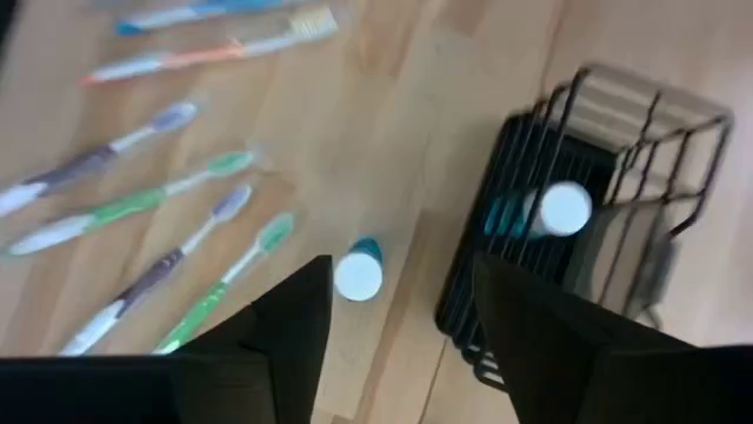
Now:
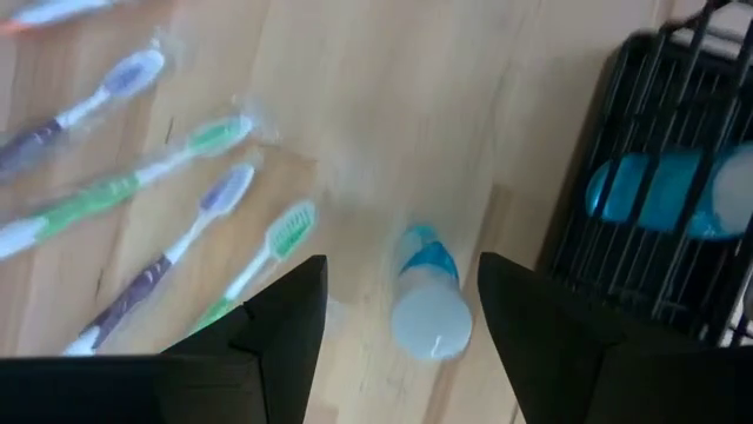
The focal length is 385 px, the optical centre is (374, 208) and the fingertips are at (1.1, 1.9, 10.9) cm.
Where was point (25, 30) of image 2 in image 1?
[96, 83]
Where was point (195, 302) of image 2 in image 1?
[199, 284]
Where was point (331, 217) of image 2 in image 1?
[305, 225]
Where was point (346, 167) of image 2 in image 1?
[319, 191]
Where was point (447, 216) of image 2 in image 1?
[388, 228]
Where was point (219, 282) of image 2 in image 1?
[218, 269]
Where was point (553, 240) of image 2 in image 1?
[462, 248]
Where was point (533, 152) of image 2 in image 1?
[450, 186]
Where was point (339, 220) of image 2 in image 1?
[311, 228]
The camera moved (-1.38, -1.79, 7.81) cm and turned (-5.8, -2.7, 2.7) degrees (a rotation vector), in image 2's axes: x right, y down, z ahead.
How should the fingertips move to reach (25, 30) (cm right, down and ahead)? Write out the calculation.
Same point in image 1: (96, 83)
Lens distortion: small
With the camera's turn undone = (96, 83) rotated by (5.8, 2.7, -2.7) degrees = (107, 56)
Shift in x = 107 − 25 = 82 px
Pixels from centre = 107 − 374 = -267 px
Depth = (focal length × move right − pixels from centre × move ahead) / shift = (385 × (-1.38) − (-267) × 7.81) / 82 = (-531.3 − (-2085.27)) / 82 = 1553.97 / 82 = 19.0 cm
Right of the camera ≈ -17.4 cm
Down from the camera ≈ -8.9 cm
Offset = (right, down, depth) − fingertips = (-17.4, -8.9, 19.0) − (1.1, 1.9, 10.9) = (-18.5, -10.8, 8.1) cm
Between the fingers? no
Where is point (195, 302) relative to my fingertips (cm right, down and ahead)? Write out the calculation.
Same point in image 1: (199, 284)
Lens distortion: small
With the camera's turn undone = (199, 284) rotated by (5.8, 2.7, -2.7) degrees = (226, 251)
Shift in y = 251 − 302 = -51 px
Pixels from centre = 251 − 208 = 43 px
Depth = (focal length × move down − pixels from centre × move ahead) / shift = (385 × (-1.79) − 43 × 7.81) / (-51) = (-689.15 − 335.83) / (-51) = -1024.98 / (-51) = 20.1 cm
Right of the camera = (x − centre x) × depth / focal length = (195 − 374) × 20.1 / 385 = -9.3 cm
Down from the camera = (y − centre y) × depth / focal length = (302 − 208) × 20.1 / 385 = 4.9 cm
Offset = (right, down, depth) − fingertips = (-9.3, 4.9, 20.1) − (1.1, 1.9, 10.9) = (-10.4, 3.0, 9.2) cm
Between the fingers? no
